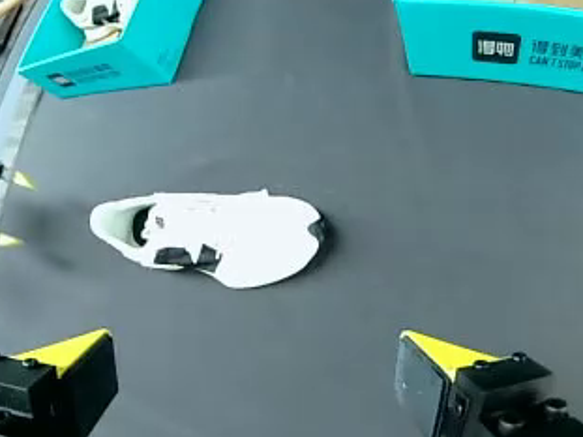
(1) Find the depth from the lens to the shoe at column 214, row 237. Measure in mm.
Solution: Looks like 482 millimeters.
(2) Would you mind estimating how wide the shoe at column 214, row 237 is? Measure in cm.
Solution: My estimate is 10.5 centimeters.
